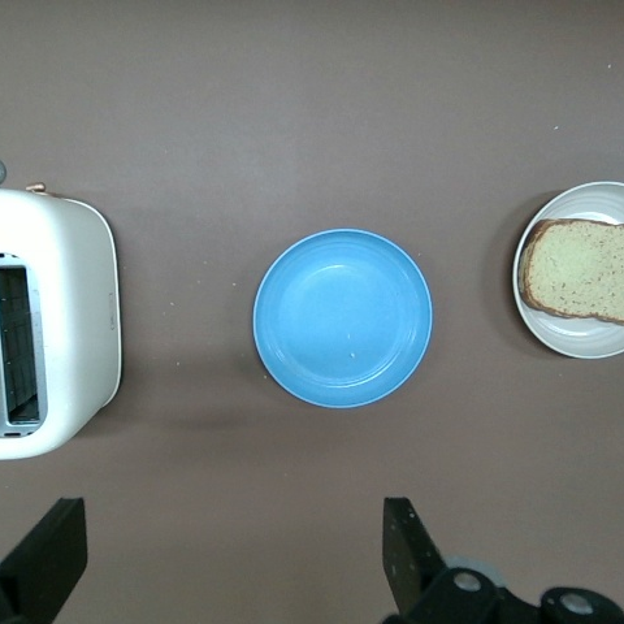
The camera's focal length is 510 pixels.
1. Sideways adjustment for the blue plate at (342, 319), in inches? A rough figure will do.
4 inches right
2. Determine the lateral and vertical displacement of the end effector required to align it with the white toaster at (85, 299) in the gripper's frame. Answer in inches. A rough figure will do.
6 inches left / 2 inches up
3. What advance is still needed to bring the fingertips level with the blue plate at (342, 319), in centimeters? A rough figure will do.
41 centimeters
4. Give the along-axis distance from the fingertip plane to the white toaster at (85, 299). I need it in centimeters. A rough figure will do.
28 centimeters
